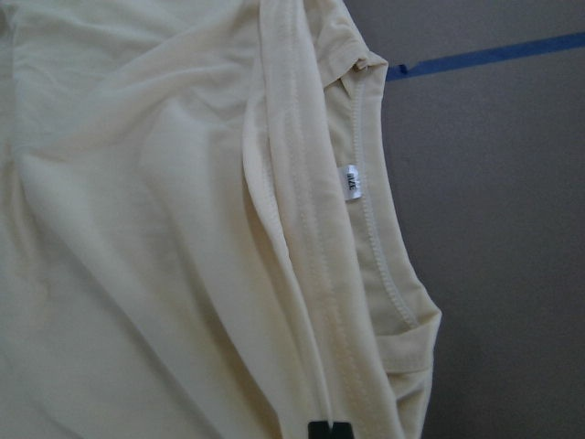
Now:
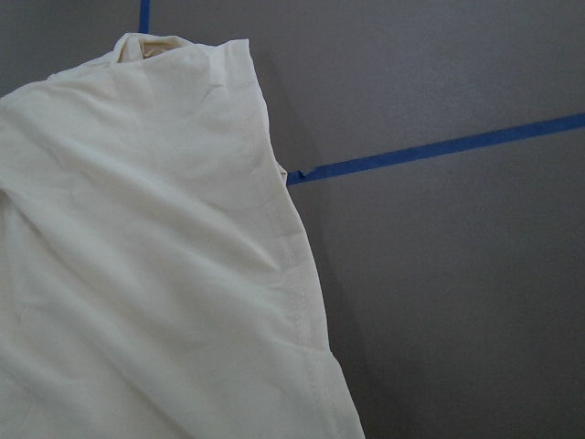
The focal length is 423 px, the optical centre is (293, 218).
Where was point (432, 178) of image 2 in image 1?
[564, 74]
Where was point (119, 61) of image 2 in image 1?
out of view
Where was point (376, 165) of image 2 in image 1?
[493, 60]
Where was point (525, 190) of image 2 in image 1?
out of view
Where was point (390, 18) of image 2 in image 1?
out of view
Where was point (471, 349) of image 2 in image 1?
out of view
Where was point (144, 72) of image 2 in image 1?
out of view
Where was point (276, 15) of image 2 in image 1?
out of view
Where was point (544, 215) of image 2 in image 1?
out of view
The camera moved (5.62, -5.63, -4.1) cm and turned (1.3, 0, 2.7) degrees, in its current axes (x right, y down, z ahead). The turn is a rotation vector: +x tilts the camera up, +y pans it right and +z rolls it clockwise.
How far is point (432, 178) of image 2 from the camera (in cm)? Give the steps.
Same point in image 1: (564, 74)
Lens distortion: small
With the camera's turn undone = (564, 74) rotated by (-1.3, 0, -2.7) degrees = (555, 72)
Parallax in x = 555 − 432 = 123 px
Pixels from centre = 555 − 293 = 262 px
Depth = (focal length × move right − pixels from centre × move ahead) ÷ parallax = (423 × 5.62 − 262 × (-4.1)) ÷ 123 = (2377.26 − (-1074.2)) ÷ 123 = 3451.46 ÷ 123 = 28.1 cm
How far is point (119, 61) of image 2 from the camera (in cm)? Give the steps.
Same point in image 1: out of view, so can't triangulate
Depth by eye ≈ 35.7 cm
